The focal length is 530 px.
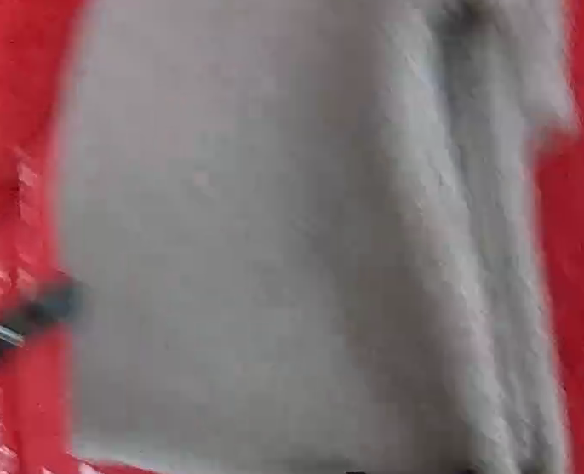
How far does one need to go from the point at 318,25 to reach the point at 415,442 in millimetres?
144

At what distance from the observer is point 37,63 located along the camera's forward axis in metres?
0.41

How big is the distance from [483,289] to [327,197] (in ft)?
0.20

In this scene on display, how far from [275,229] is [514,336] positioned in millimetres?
90

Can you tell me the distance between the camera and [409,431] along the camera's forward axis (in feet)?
0.44

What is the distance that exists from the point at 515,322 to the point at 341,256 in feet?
0.19

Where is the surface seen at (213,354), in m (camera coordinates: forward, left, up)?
(0.197, 0.031, -0.044)

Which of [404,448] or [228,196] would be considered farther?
[228,196]

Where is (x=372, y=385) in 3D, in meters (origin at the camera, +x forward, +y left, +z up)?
(0.146, -0.023, -0.043)

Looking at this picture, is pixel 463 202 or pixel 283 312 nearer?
pixel 463 202

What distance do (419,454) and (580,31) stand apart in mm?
130

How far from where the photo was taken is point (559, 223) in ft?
0.41

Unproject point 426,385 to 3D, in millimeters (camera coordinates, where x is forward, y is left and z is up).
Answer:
(133, -36, -39)

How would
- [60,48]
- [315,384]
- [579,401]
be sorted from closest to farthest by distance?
[579,401]
[315,384]
[60,48]

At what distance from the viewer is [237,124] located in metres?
0.20

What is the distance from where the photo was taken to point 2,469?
61.1cm

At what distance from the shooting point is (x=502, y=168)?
12.7 centimetres

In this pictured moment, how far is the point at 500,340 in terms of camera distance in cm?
12.0

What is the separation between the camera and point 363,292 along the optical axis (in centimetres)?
15.2

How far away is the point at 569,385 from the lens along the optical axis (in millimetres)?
116

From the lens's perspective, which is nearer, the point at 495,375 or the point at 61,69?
the point at 495,375

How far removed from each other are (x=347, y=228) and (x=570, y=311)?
7.0 cm

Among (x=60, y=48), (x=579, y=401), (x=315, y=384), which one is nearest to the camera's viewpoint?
(x=579, y=401)
